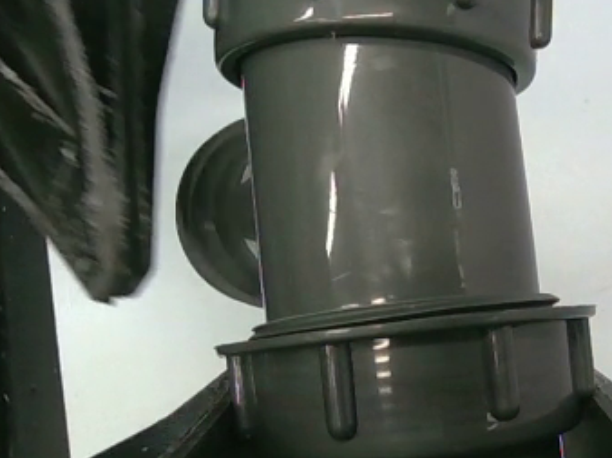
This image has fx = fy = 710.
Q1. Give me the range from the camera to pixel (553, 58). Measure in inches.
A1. 26 inches

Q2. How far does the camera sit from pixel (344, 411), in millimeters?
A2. 105 millimeters

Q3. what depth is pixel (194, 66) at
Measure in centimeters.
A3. 65 centimeters

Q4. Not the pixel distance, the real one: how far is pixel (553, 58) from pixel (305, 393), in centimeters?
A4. 62 centimeters

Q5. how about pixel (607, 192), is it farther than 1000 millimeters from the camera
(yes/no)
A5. no

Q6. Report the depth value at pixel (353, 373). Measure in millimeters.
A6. 107 millimeters

